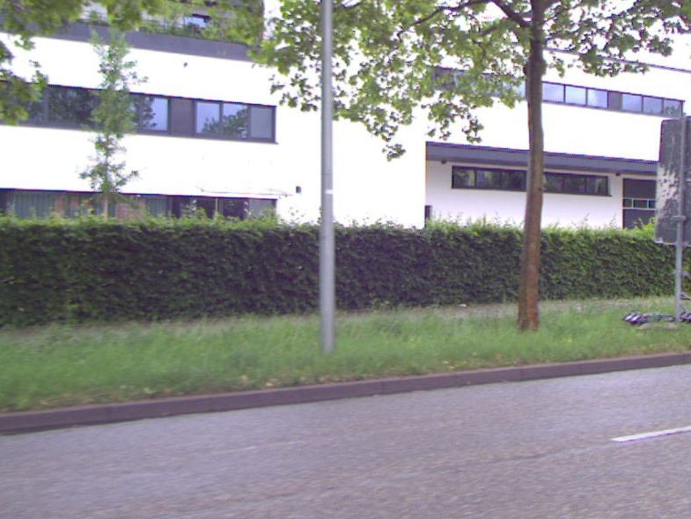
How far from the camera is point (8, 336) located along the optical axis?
10.9 m

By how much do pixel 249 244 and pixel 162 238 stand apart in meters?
1.58

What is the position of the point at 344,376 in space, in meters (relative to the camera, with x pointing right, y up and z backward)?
(0.00, -1.23, -9.58)

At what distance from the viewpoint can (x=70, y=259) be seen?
47.2ft

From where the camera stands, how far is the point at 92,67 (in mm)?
28984

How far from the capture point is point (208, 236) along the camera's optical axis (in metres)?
15.3

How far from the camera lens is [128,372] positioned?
29.2 feet

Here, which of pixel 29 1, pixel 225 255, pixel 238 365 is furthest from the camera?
pixel 225 255

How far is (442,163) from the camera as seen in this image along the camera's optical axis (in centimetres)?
3572

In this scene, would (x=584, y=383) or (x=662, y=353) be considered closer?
(x=584, y=383)

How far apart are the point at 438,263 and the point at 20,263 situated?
8.07 m

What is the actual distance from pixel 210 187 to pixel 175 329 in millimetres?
20034

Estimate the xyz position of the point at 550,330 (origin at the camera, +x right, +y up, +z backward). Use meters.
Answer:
(3.05, -1.02, -12.83)

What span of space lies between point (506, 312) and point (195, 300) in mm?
5364

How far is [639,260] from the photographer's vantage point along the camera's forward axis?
2076 cm

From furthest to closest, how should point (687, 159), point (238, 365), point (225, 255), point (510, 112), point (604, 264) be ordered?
point (510, 112), point (604, 264), point (225, 255), point (687, 159), point (238, 365)

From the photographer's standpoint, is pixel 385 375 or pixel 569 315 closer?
pixel 385 375

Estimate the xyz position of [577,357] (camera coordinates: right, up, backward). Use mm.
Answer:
(3019, -1223, -11232)

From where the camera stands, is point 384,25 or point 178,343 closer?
point 178,343

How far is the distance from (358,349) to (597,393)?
291 centimetres

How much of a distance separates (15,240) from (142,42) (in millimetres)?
17362

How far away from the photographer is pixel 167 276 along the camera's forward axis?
14968 millimetres

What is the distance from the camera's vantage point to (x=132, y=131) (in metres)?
29.6
